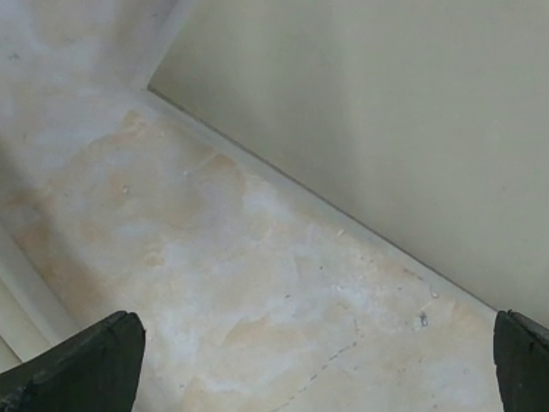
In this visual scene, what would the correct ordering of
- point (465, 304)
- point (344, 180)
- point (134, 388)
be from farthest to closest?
point (465, 304)
point (344, 180)
point (134, 388)

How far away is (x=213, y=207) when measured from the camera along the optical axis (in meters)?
0.241

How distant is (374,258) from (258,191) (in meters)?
0.059

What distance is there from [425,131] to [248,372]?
0.125 meters

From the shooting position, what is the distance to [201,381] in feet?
0.830

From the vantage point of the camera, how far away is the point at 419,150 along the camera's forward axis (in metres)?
0.255

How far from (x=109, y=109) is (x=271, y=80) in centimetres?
6.0

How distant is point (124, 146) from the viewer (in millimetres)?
229

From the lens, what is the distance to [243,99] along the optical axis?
9.21 inches

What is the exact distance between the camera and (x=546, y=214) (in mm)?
276

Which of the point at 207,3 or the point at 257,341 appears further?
the point at 257,341

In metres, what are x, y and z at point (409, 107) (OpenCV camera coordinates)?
(0.055, -0.040, 0.251)

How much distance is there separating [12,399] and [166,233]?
5.89 inches

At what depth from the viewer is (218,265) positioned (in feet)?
0.806

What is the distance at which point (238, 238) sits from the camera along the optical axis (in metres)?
0.246

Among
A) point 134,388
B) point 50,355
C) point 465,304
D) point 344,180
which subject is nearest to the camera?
point 50,355

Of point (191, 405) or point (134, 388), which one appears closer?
point (134, 388)

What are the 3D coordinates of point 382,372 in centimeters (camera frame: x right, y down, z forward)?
(4.9, 7.6, 27.4)

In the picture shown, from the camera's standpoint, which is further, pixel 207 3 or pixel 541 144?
pixel 541 144

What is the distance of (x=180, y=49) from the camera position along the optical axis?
226mm

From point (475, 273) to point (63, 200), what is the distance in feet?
0.578

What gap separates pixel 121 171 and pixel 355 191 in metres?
0.092

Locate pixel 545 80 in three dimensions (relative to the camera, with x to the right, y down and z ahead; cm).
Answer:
(11.8, -5.4, 26.4)
